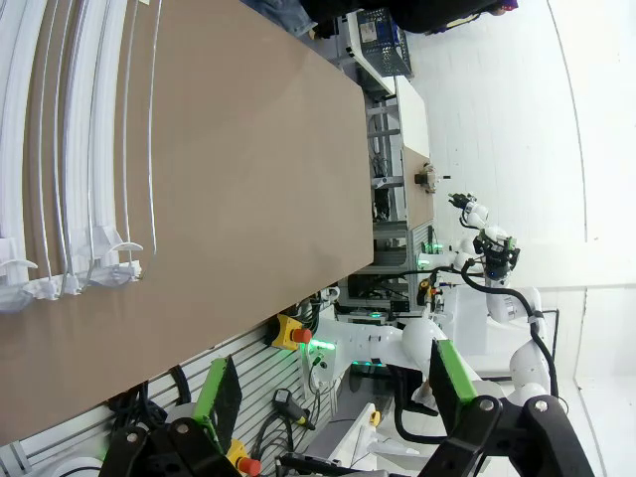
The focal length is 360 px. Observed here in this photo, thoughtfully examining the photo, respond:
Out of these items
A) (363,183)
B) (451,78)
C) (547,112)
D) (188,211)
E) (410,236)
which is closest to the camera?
(188,211)

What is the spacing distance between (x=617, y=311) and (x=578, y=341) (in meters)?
0.702

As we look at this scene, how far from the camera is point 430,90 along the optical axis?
4.479 meters

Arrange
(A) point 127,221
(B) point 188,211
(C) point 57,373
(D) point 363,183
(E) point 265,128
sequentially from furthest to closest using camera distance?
(D) point 363,183
(E) point 265,128
(B) point 188,211
(A) point 127,221
(C) point 57,373

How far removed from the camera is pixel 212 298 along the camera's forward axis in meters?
0.516

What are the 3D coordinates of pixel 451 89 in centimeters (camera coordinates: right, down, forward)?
(172.3, -227.8, 434.4)

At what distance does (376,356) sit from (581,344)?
463.6cm

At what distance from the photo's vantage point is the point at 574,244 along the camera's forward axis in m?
3.918

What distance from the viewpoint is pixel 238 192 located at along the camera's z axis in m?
0.571

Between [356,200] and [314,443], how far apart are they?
80.9cm

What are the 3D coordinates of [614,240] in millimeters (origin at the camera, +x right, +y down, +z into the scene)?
(3782, -208, 3629)

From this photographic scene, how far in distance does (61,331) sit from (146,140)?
0.250 metres

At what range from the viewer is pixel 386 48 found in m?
1.181

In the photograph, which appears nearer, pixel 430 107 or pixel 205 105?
pixel 205 105

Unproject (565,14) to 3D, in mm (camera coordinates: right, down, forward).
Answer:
(3386, -3413, 3385)

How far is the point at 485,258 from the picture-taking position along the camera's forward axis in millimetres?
1066

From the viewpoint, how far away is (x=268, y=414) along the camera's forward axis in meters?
0.877

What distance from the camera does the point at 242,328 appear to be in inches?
22.88

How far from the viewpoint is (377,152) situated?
4.002m

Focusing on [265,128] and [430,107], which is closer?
[265,128]

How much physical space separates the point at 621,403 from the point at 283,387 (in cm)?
480.2

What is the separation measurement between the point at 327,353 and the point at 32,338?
841 mm

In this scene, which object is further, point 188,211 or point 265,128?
point 265,128
